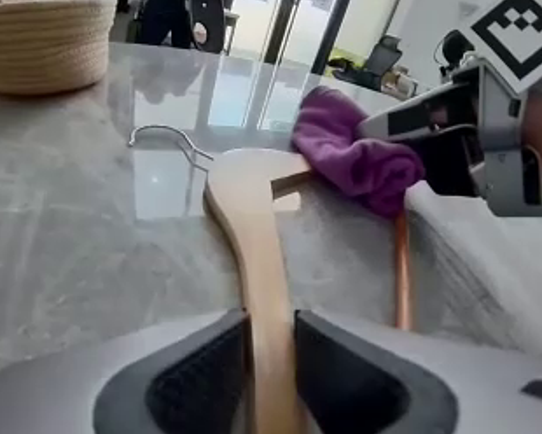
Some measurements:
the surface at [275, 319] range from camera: 4.8 in
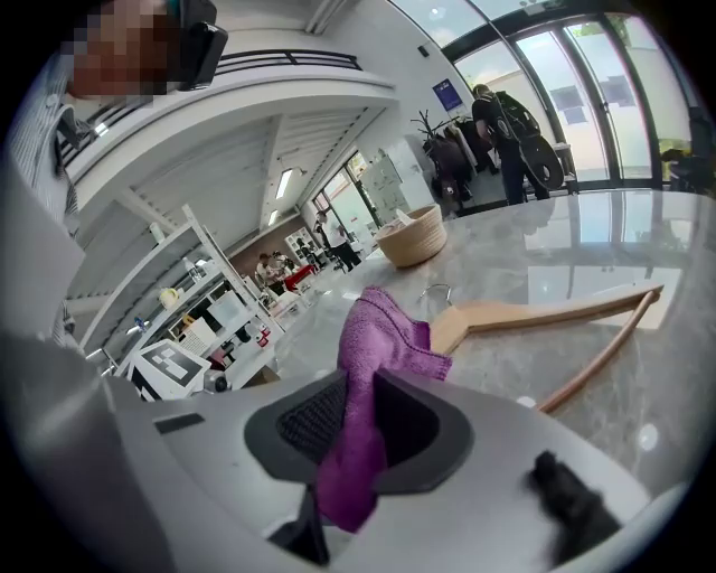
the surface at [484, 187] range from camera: 82.0 in
